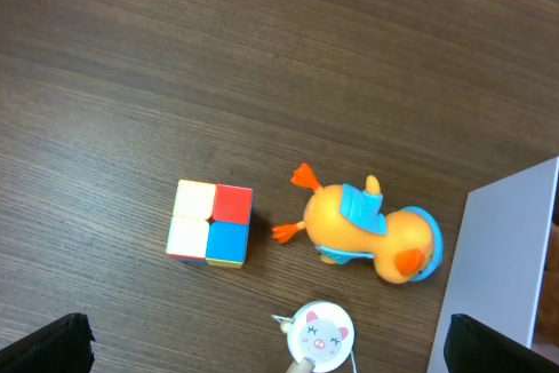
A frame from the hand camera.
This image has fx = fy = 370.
Projected onto the approach axis, the distance from the fingertips to the cube at pixel (228, 233) comes to 5 inches.
Measured sideways from the fingers, the position of the cube at pixel (228, 233) is 1 inch left.
